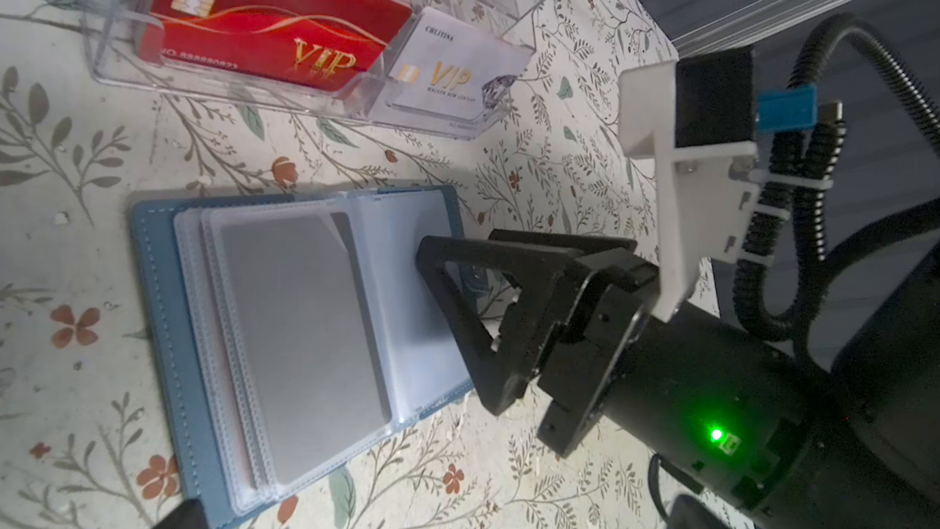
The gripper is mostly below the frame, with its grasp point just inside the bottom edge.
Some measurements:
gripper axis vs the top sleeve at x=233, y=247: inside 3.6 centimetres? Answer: Nope
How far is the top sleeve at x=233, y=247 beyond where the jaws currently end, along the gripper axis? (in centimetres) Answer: 8
